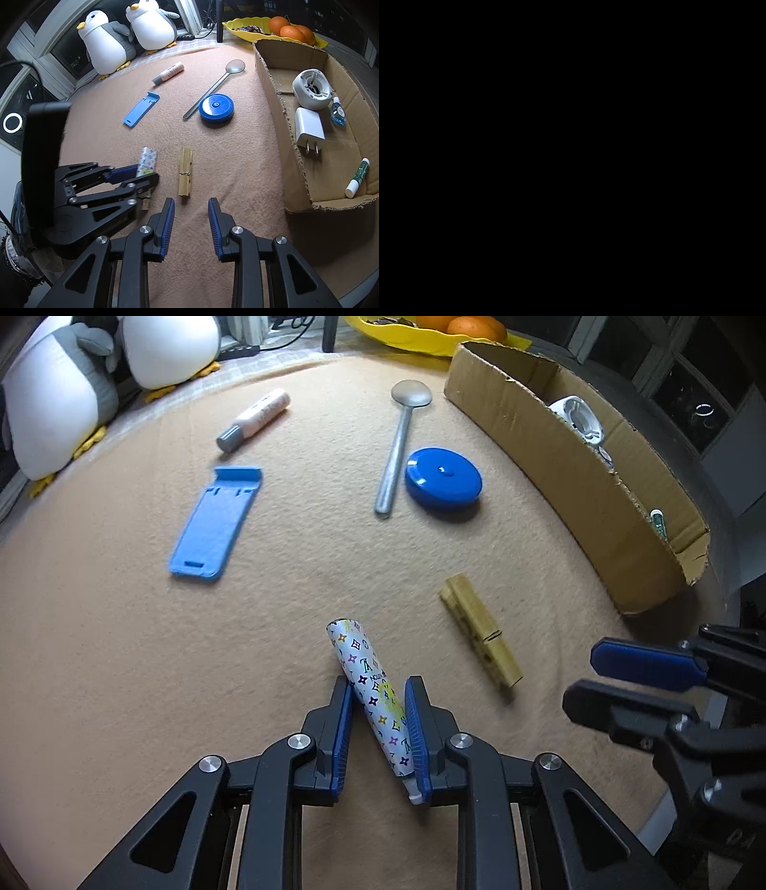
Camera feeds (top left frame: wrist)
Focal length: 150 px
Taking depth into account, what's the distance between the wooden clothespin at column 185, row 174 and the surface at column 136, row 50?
49.2 centimeters
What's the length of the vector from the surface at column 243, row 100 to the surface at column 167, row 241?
20.6 centimeters
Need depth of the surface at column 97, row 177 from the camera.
14.7 centimeters
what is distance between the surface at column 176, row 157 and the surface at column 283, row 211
14.8 centimeters
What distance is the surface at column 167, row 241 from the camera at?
8.4 centimeters
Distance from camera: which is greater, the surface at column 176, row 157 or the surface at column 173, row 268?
the surface at column 176, row 157
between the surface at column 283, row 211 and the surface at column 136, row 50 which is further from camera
the surface at column 136, row 50
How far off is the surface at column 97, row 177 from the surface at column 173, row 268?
14.0 centimeters
